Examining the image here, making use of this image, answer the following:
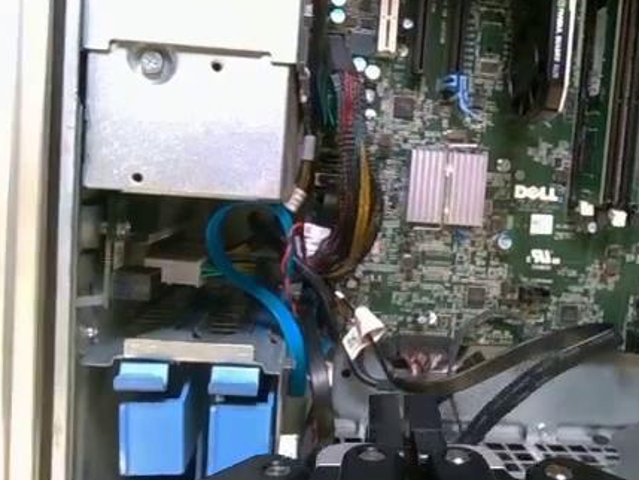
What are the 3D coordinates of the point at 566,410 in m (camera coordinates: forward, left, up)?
(0.363, -0.156, -0.108)

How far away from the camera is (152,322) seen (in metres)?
0.229

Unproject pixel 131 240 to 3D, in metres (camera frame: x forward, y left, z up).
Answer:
(0.226, 0.071, 0.000)

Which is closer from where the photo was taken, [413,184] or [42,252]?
[413,184]

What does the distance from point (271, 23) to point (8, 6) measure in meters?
0.238

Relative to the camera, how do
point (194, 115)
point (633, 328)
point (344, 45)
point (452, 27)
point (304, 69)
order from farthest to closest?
point (633, 328) → point (452, 27) → point (344, 45) → point (304, 69) → point (194, 115)

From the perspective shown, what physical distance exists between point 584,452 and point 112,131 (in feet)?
1.053

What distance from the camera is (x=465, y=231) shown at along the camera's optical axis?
33.5cm

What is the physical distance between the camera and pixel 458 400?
354 mm

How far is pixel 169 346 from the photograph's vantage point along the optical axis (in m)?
0.202

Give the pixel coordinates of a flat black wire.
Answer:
[531, 355]

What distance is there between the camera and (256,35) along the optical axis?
0.597 ft

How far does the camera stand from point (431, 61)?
1.069 ft

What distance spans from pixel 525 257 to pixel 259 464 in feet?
0.861

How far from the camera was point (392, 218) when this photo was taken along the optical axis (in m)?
0.335

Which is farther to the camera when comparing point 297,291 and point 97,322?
point 297,291

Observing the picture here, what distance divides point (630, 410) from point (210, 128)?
327 mm

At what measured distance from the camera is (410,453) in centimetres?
12.7
